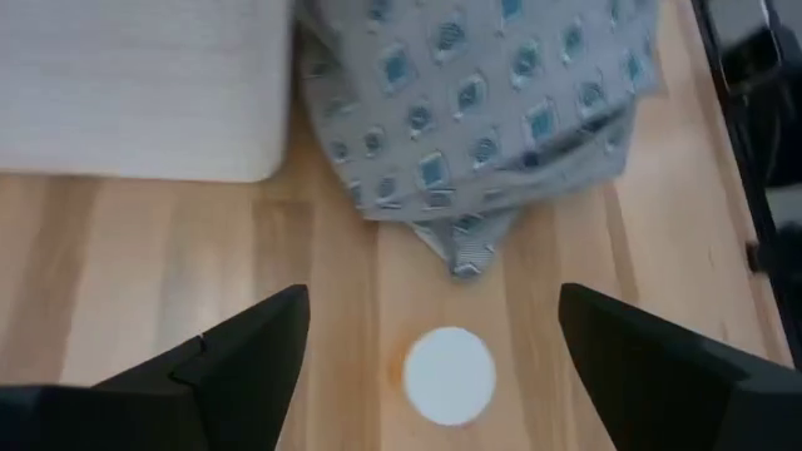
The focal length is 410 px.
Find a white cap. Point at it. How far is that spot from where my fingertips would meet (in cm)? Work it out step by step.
Where the fingertips would meet: at (441, 300), depth ≈ 11.0 cm
White cap: at (447, 373), depth ≈ 20.8 cm
Forward = object depth − fingertip depth = 20.8 − 11.0 = 9.8 cm
Right of the fingertips ≈ 1.3 cm
Down from the fingertips ≈ 5.5 cm
Straight-line distance = √(forward² + right² + down²) = √(9.8² + 1.3² + 5.5²) = 11.3 cm
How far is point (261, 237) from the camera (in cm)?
27.1
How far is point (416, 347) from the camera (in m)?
0.208
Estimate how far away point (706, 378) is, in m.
0.062
